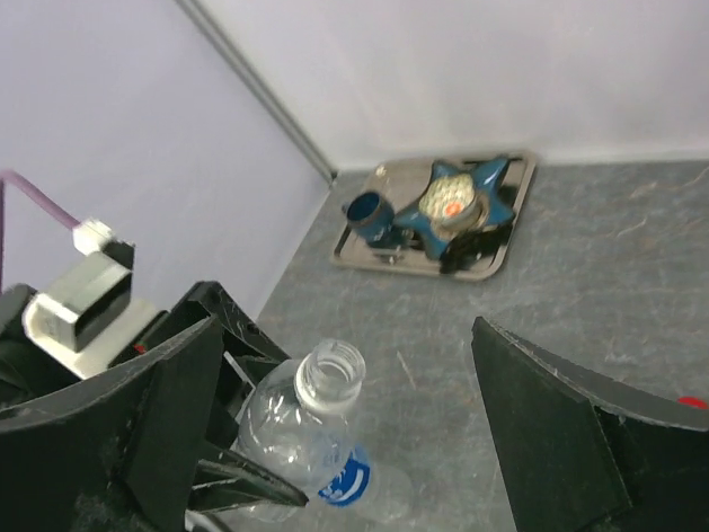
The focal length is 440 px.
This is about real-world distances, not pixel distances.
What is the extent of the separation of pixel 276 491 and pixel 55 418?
198mm

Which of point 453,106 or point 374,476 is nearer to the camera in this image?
point 374,476

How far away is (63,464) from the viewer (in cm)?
6.6

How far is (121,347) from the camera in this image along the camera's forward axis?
0.838ft

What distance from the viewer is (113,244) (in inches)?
9.75

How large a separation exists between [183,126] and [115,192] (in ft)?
0.57

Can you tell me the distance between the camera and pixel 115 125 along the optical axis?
72.5cm

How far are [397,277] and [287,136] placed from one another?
1.467 ft

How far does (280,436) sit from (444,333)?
1.467ft

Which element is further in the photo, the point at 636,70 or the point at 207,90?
the point at 207,90

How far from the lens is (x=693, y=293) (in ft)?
1.62

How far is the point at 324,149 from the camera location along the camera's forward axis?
1025 millimetres

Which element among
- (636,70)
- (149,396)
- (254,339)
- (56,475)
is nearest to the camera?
(56,475)

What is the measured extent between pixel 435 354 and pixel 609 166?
37.8cm

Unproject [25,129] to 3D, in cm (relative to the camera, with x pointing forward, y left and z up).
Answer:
(63.7, 48.3, 20.1)

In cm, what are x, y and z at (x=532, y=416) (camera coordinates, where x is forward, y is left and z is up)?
(10.0, -4.1, -3.4)

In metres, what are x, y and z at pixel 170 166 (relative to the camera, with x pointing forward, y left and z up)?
(0.802, 0.336, 0.183)

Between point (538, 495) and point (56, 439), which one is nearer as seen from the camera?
point (56, 439)

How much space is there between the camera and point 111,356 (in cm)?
25.1

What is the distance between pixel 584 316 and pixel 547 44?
35.9 centimetres

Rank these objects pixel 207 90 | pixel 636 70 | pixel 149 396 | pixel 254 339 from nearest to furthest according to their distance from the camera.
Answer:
pixel 149 396 → pixel 254 339 → pixel 636 70 → pixel 207 90

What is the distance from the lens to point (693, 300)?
1.609 feet

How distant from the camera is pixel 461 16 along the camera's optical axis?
1.964ft
